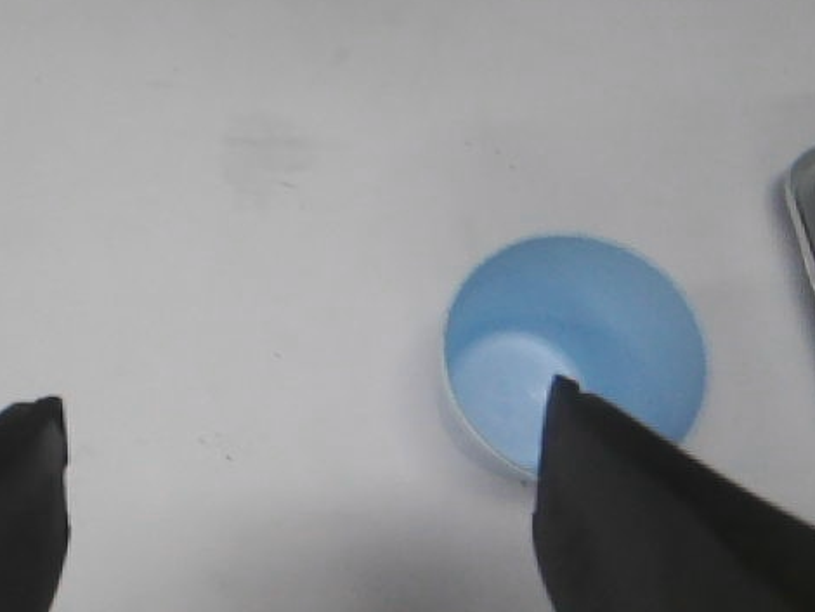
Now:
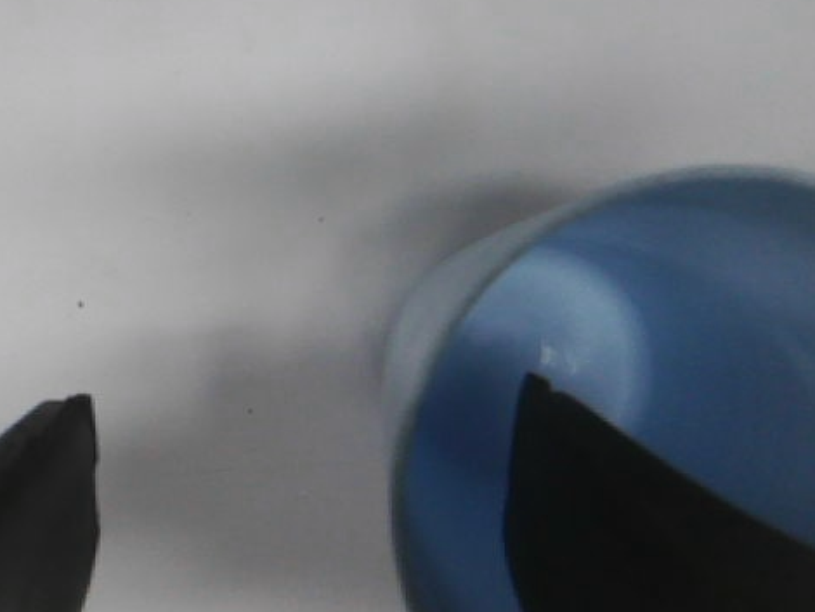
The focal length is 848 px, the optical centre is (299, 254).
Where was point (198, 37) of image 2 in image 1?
[335, 231]
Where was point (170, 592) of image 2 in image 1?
[312, 521]
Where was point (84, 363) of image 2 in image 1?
[270, 389]
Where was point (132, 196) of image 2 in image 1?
[299, 305]
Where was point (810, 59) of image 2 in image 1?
[653, 247]
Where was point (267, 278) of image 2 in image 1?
[369, 348]
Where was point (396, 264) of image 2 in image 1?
[437, 344]
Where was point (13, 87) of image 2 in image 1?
[244, 252]
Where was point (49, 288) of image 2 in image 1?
[255, 350]
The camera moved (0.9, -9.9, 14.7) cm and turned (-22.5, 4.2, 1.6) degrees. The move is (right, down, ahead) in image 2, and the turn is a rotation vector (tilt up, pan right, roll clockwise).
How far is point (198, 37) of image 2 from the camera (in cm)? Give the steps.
Same point in image 1: (335, 231)
Lens distortion: small
With the camera's turn undone = (335, 231) rotated by (22.5, -4.2, -1.6) degrees = (267, -125)
Parallax in y = -125 - 37 = -162 px
Pixels from centre = -125 - 254 = -379 px
Depth = (focal length · move down - pixels from centre · move ahead) / parallax = (848 · (-9.9) - (-379) · 14.7) / (-162) = (-8395.2 - (-5571.3)) / (-162) = -2823.9 / (-162) = 17.4 cm
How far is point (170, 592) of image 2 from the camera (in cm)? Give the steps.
Same point in image 1: (312, 521)
Lens distortion: small
With the camera's turn undone = (312, 521) rotated by (22.5, -4.2, -1.6) degrees = (252, 180)
Parallax in y = 180 - 592 = -412 px
Pixels from centre = 180 - 254 = -74 px
Depth = (focal length · move down - pixels from centre · move ahead) / parallax = (848 · (-9.9) - (-74) · 14.7) / (-412) = (-8395.2 - (-1087.8)) / (-412) = -7307.4 / (-412) = 17.7 cm
